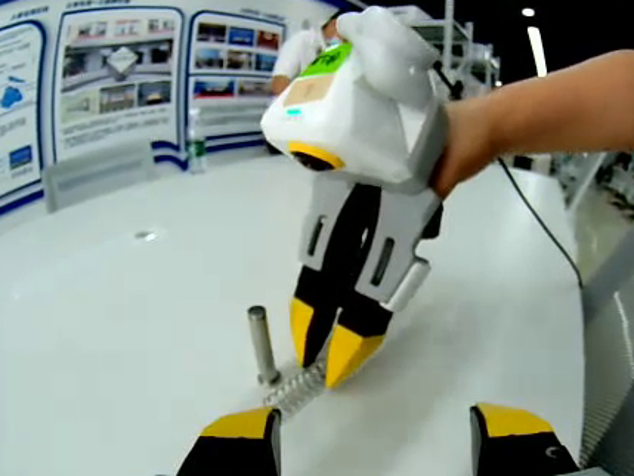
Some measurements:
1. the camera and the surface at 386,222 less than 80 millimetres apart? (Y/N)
N
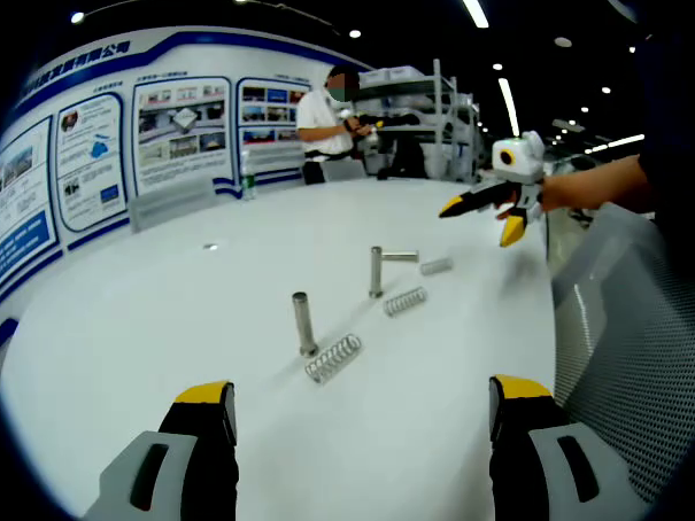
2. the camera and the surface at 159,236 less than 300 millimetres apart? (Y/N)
N
